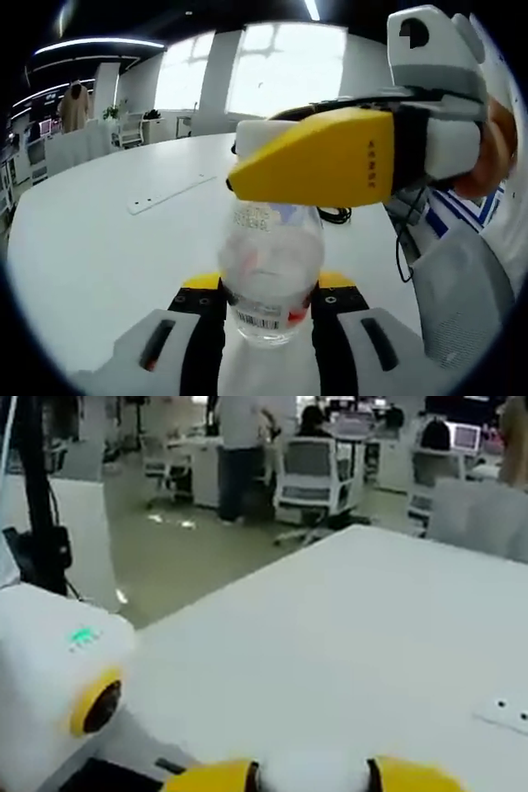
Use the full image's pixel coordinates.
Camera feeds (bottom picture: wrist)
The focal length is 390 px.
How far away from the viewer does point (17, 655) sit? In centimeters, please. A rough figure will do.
approx. 9 cm
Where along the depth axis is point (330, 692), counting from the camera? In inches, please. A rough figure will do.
approx. 17 in
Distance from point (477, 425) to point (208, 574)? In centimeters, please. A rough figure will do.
approx. 248 cm
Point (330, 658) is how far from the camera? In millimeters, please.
approx. 486 mm
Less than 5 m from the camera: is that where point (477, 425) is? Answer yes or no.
yes
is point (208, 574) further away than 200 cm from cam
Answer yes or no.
yes
